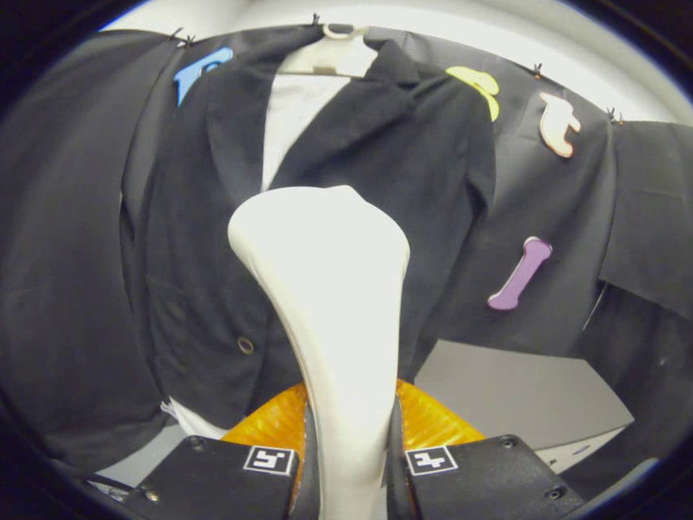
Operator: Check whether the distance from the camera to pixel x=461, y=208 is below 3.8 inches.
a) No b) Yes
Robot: a
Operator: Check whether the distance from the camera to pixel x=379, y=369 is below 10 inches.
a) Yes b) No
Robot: a
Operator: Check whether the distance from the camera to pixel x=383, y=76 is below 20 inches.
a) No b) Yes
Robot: b
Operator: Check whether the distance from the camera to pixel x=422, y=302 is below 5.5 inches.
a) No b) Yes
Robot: a
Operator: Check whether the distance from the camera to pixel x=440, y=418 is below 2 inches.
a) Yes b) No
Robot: b
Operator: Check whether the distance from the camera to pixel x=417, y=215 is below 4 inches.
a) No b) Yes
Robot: a
